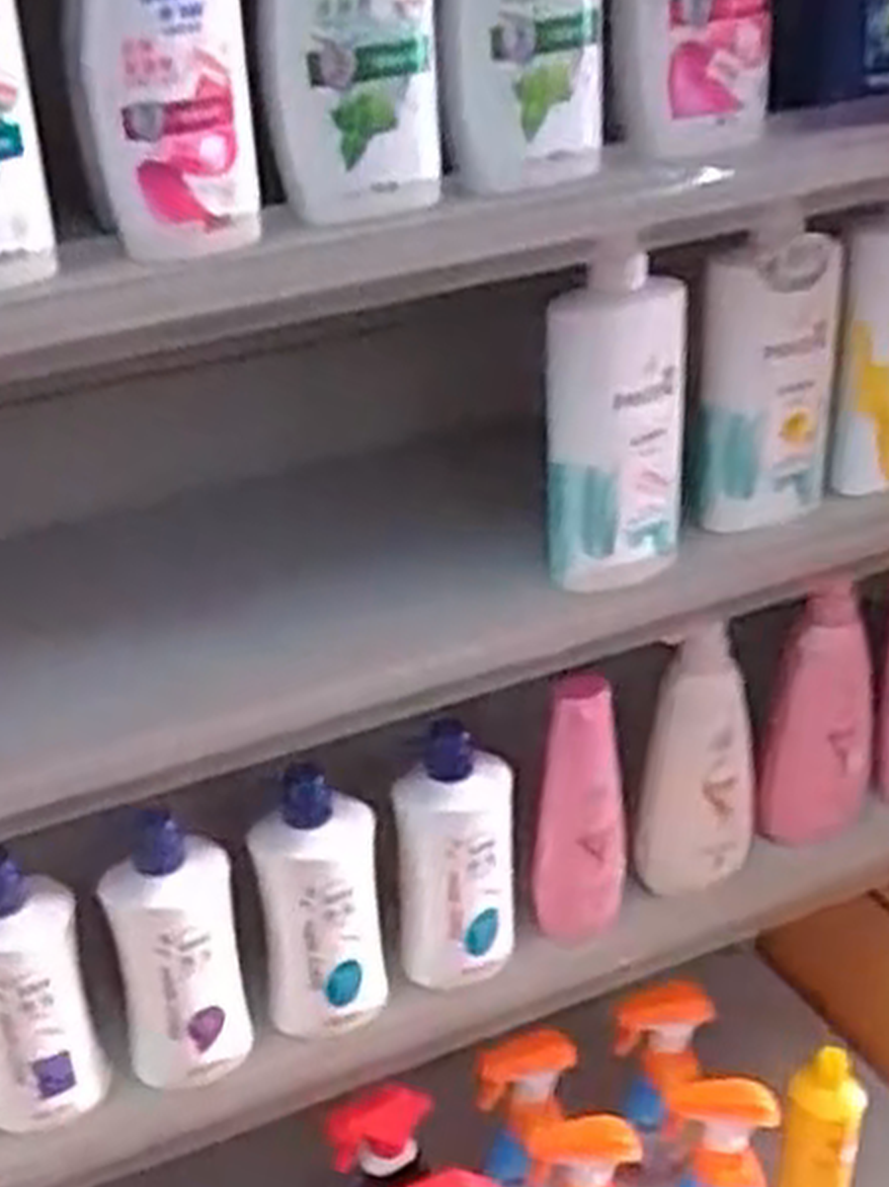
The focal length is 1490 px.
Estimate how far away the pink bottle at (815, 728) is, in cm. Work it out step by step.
Opposite edges: (831, 583), (810, 842)
Actual size ≈ 22.7 cm
Size in the image = √((831 - 810)² + (842 - 583)²) = 260 px
Distance = focal length × actual size / size in the image = 1490 × 22.7 / 260 = 130.1 cm
